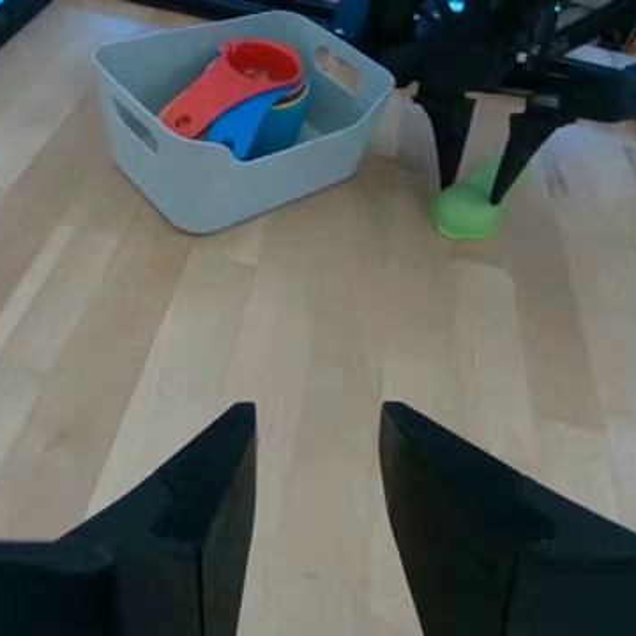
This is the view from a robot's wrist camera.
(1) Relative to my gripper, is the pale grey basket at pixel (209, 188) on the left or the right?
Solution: left
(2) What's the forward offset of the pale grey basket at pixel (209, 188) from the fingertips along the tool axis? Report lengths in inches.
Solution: 11.5
